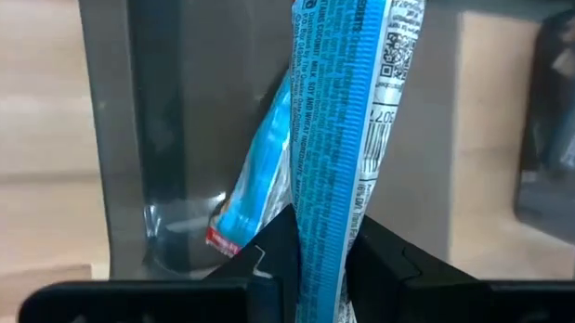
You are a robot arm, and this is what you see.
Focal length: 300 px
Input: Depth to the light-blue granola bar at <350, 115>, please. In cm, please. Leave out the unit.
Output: 7.5
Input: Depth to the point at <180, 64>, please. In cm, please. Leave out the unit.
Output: 16.3
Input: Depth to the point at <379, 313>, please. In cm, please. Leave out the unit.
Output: 6.4
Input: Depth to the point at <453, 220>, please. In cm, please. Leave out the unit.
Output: 24.1
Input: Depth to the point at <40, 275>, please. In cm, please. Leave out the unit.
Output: 15.5
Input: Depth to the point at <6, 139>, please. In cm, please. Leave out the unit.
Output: 14.4
